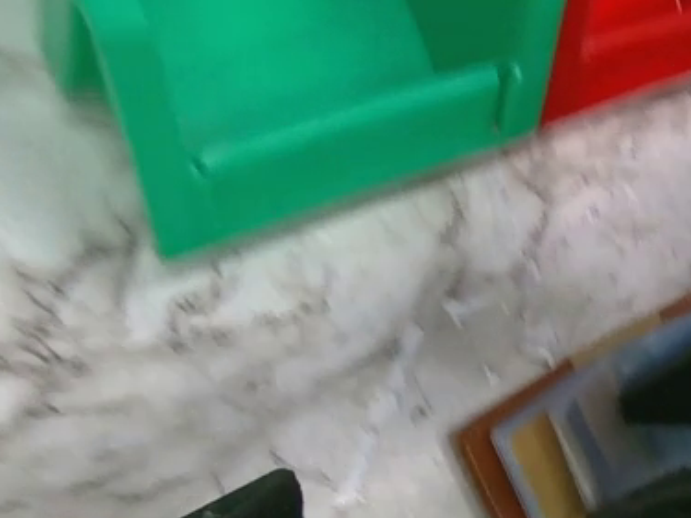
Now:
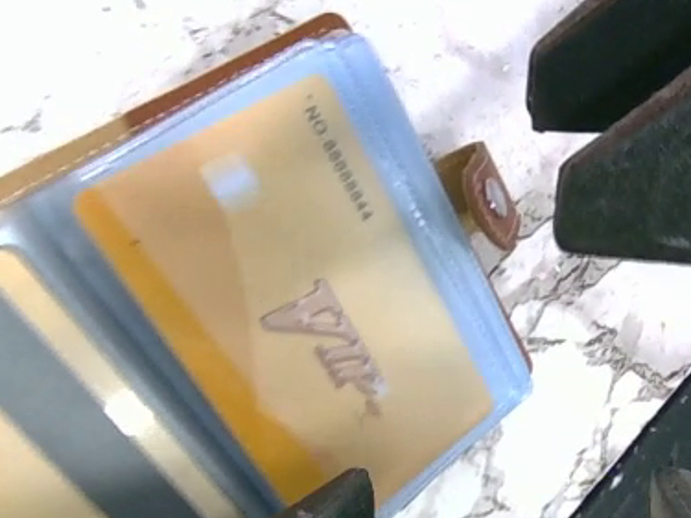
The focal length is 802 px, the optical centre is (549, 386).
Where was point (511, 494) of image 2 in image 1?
out of view
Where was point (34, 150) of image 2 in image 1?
[624, 315]
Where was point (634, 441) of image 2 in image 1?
out of view
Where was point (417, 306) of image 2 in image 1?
out of view
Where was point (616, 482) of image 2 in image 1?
out of view
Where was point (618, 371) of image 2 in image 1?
out of view
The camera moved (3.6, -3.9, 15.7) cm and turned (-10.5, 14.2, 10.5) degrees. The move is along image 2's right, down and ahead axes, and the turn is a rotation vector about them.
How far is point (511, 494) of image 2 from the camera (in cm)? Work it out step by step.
Same point in image 1: out of view, so can't triangulate
Depth by eye ≈ 23.3 cm
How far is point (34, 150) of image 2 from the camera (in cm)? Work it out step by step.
Same point in image 1: (624, 315)
Lens distortion: too large to triangulate
Depth by eye ≈ 14.3 cm
